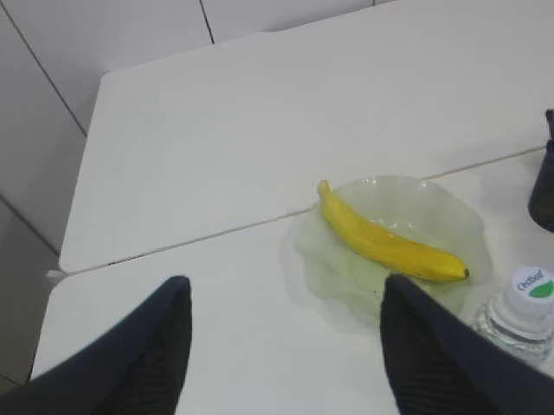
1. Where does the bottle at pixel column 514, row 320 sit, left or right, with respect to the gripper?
right
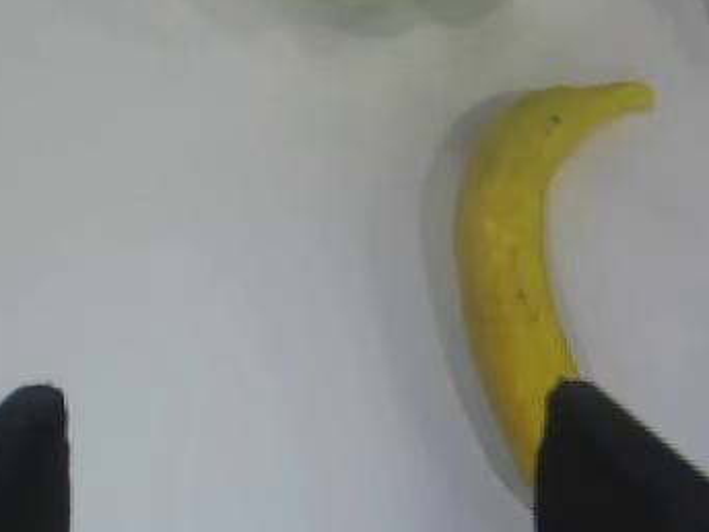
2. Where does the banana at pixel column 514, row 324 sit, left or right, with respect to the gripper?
right
